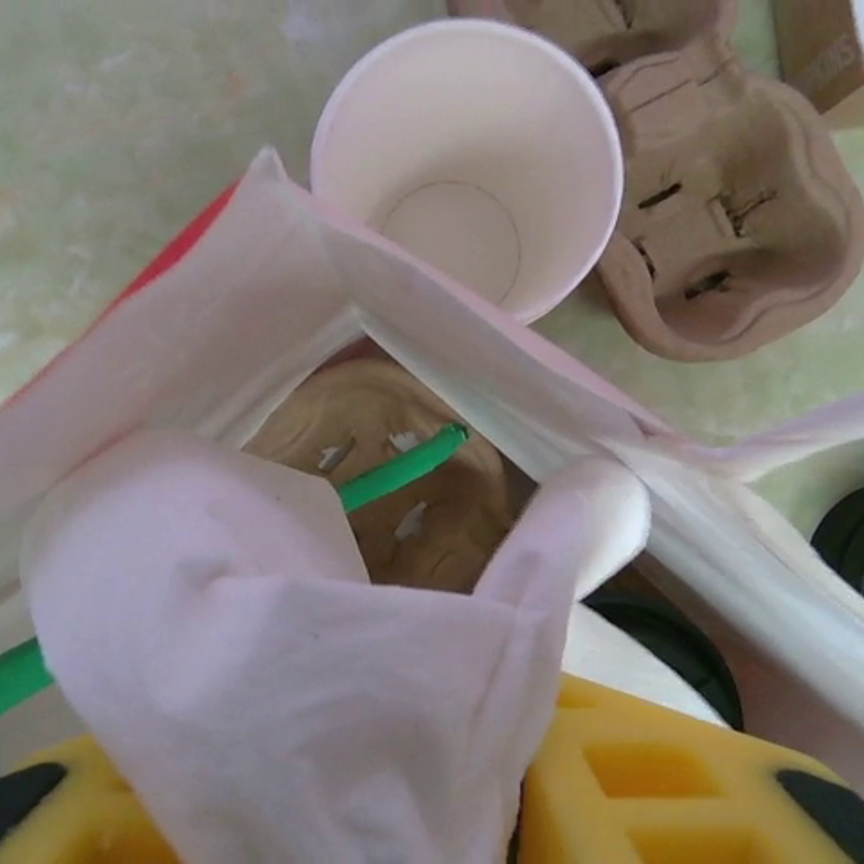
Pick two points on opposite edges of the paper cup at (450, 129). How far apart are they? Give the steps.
Actual size ≈ 8.5 cm
Opposite edges: (352, 70), (613, 227)
Size in the image = √((613 − 352)² + (227 − 70)²) = 305 px
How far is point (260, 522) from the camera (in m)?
0.081
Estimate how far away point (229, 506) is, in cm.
8.0
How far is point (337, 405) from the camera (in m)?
0.330
